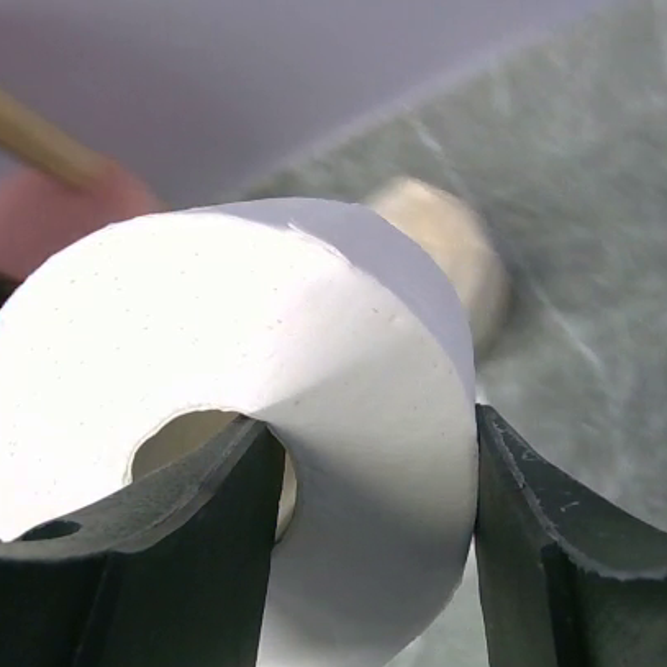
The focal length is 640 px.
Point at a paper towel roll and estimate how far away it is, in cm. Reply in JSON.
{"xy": [213, 367], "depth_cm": 11.9}
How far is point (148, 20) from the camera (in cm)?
45.7
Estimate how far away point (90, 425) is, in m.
0.122
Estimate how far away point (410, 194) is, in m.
0.436
